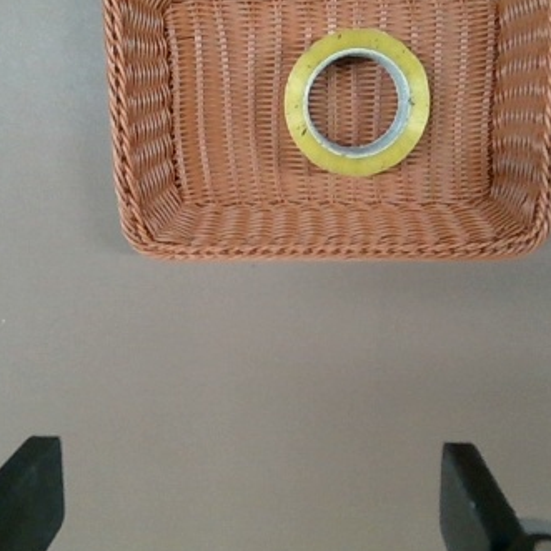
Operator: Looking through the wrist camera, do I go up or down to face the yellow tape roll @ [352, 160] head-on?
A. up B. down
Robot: A.
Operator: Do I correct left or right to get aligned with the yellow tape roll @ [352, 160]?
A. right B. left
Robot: A.
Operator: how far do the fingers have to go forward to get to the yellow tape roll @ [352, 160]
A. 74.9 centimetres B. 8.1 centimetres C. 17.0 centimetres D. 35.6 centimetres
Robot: D.
